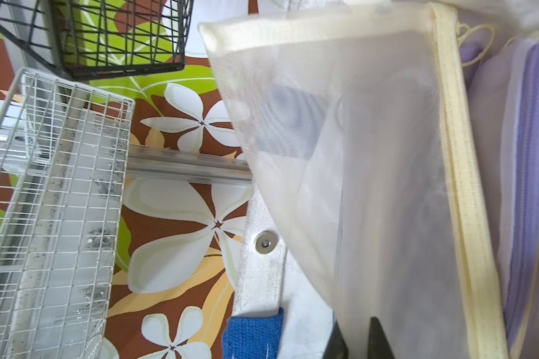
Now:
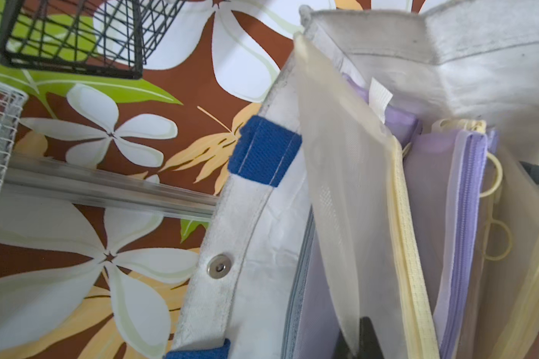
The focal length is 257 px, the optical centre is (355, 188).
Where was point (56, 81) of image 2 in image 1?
[154, 84]
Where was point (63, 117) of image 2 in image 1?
[167, 114]
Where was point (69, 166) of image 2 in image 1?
[181, 153]
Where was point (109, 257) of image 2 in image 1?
[217, 224]
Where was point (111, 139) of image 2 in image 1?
[203, 127]
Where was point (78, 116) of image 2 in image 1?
[176, 111]
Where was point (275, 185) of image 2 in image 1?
[308, 157]
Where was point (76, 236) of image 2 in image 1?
[193, 208]
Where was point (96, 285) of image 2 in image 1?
[211, 246]
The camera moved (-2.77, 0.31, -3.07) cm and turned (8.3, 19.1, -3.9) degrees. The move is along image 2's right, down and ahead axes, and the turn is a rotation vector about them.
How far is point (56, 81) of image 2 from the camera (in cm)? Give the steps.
Same point in image 1: (154, 84)
Lens distortion: small, but non-square pixels can throw off triangulation
Depth ~ 28.0 cm
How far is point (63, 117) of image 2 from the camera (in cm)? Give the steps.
Same point in image 1: (167, 114)
Lens distortion: small
With the camera's turn undone = (167, 114) rotated by (-8.3, -19.1, 3.9) degrees = (7, 112)
Shift in x = 7 - 63 = -56 px
Pixels from centre = 7 - 355 = -348 px
Depth = (focal length * move right - pixels from centre * move ahead) / shift = (257 * (-2.77) - (-348) * (-3.07)) / (-56) = (-711.89 - 1068.36) / (-56) = -1780.25 / (-56) = 31.8 cm
